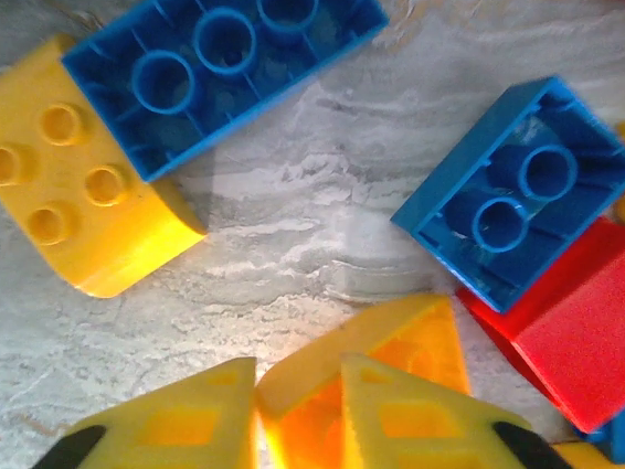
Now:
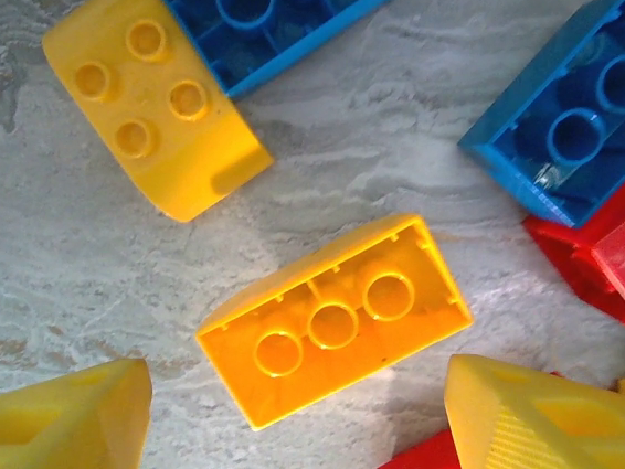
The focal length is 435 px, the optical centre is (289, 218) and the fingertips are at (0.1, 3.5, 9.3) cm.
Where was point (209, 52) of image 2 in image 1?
[127, 136]
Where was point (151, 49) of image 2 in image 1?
[65, 134]
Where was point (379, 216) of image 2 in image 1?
[313, 289]
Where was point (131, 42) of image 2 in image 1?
[43, 127]
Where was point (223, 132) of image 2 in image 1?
[145, 216]
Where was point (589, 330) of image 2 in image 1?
[522, 396]
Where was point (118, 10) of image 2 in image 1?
[28, 93]
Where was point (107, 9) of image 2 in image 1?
[16, 91]
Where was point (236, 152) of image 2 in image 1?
[160, 234]
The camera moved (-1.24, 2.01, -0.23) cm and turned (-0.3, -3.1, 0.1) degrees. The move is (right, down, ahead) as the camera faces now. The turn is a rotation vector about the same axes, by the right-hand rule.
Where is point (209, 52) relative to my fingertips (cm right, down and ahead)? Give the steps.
Match in image 1: (127, 136)
Lens distortion: small
Without the rotation = (127, 136) rotated by (0.3, 3.1, -0.1) degrees = (153, 135)
Shift in y = 135 − 52 = 83 px
Pixels from centre = 135 − 218 = -83 px
Depth = (focal length × move down − pixels from centre × move ahead) / shift = (435 × 2.01 − (-83) × (-0.23)) / 83 = (874.35 − 19.09) / 83 = 855.26 / 83 = 10.3 cm
Right of the camera = (x − centre x) × depth / focal length = (209 − 289) × 10.3 / 435 = -1.9 cm
Down from the camera = (y − centre y) × depth / focal length = (52 − 218) × 10.3 / 435 = -3.9 cm
Offset = (right, down, depth) − fingertips = (-1.9, -3.9, 10.3) − (0.1, 3.5, 9.3) = (-2.0, -7.4, 1.0) cm
Between the fingers? no
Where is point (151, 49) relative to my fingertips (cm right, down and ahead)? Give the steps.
Match in image 1: (65, 134)
Lens distortion: small
Without the rotation = (65, 134) rotated by (0.3, 3.1, -0.1) degrees = (94, 134)
Shift in y = 134 − 49 = 85 px
Pixels from centre = 134 − 218 = -84 px
Depth = (focal length × move down − pixels from centre × move ahead) / shift = (435 × 2.01 − (-84) × (-0.23)) / 85 = (874.35 − 19.32) / 85 = 855.03 / 85 = 10.1 cm
Right of the camera = (x − centre x) × depth / focal length = (151 − 289) × 10.1 / 435 = -3.2 cm
Down from the camera = (y − centre y) × depth / focal length = (49 − 218) × 10.1 / 435 = -3.9 cm
Offset = (right, down, depth) − fingertips = (-3.2, -3.9, 10.1) − (0.1, 3.5, 9.3) = (-3.3, -7.4, 0.8) cm
Between the fingers? no
